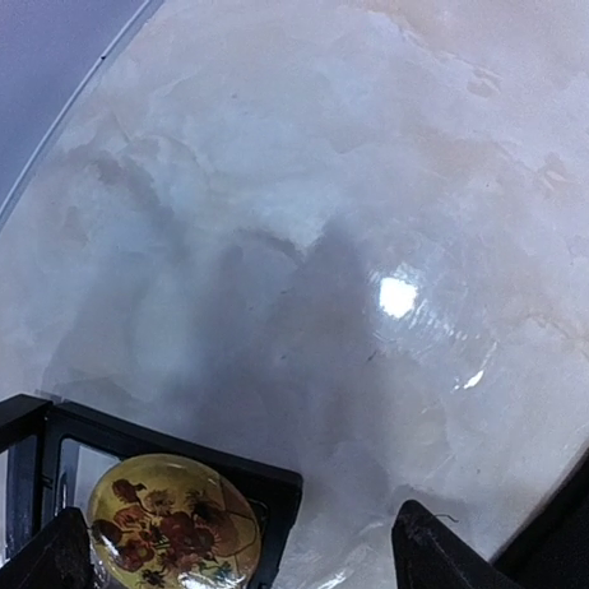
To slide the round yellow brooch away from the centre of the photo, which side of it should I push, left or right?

Right

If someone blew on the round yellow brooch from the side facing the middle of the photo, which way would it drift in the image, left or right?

Left

